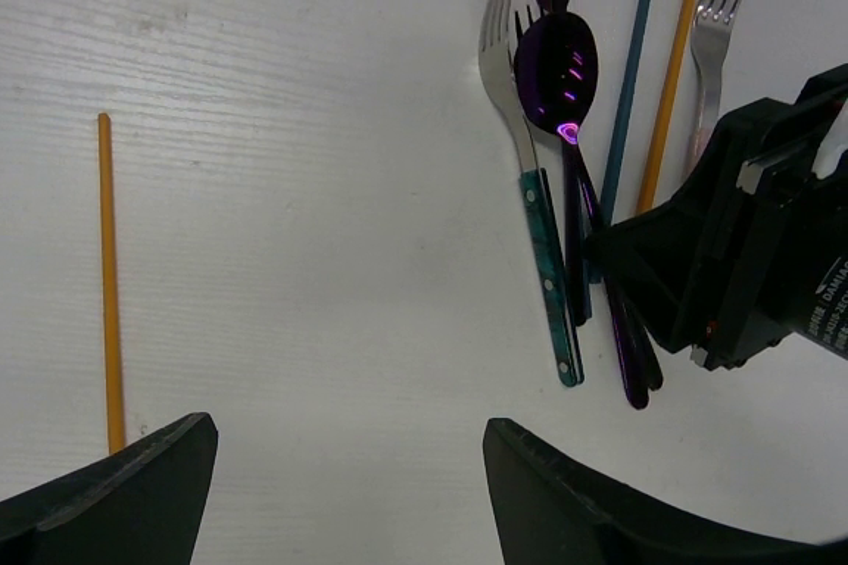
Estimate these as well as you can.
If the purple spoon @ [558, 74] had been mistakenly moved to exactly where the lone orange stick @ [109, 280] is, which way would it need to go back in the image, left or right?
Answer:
Right.
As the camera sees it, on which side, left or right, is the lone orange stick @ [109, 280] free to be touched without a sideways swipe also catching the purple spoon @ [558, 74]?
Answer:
Left.
